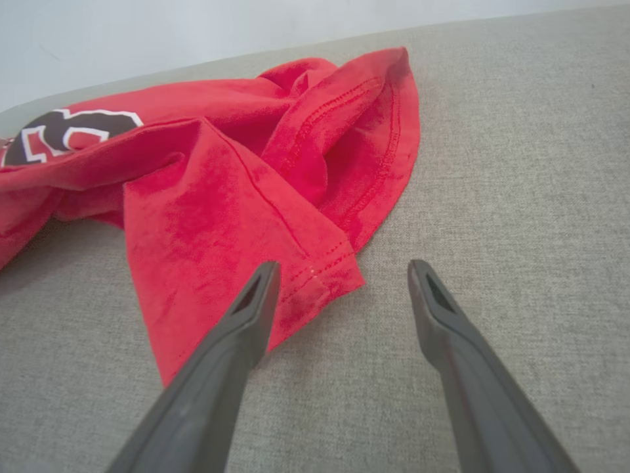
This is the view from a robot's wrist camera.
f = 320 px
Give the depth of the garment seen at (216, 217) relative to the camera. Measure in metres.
0.134
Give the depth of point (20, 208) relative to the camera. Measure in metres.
0.161
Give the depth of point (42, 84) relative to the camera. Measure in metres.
0.662
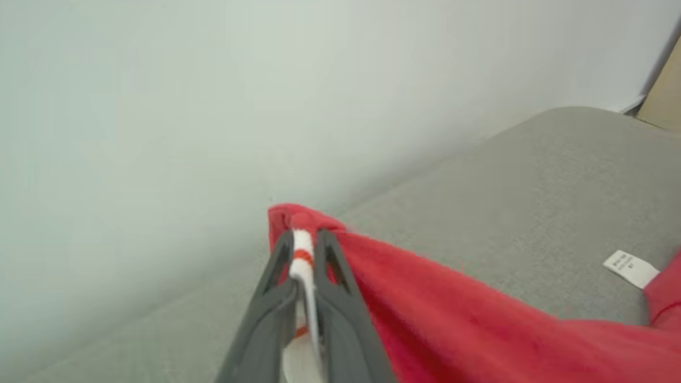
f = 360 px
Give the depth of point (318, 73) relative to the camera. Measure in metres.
0.371
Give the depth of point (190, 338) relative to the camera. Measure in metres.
0.247
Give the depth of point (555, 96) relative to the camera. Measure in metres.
0.709
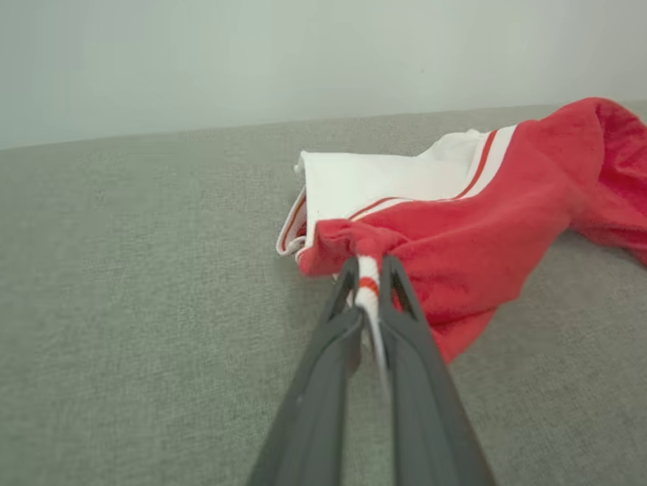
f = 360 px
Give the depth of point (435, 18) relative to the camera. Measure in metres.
0.459
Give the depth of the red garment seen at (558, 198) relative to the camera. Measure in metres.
0.145
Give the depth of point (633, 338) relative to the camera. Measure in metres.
0.170
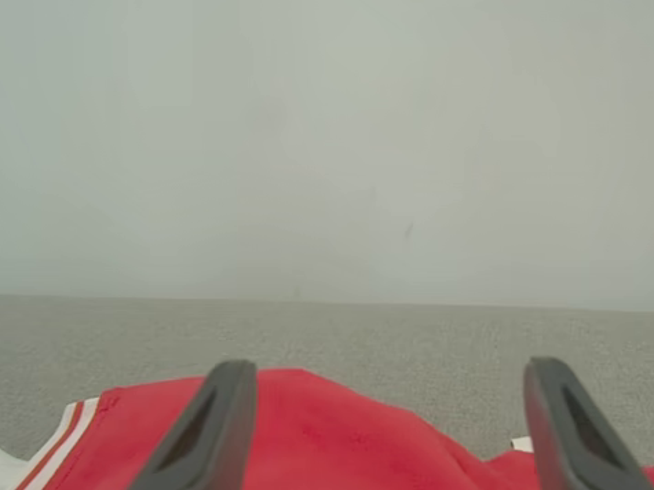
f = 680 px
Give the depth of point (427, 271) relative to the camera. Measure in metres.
0.611
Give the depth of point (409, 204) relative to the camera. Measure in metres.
0.592
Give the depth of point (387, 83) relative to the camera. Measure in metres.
0.559
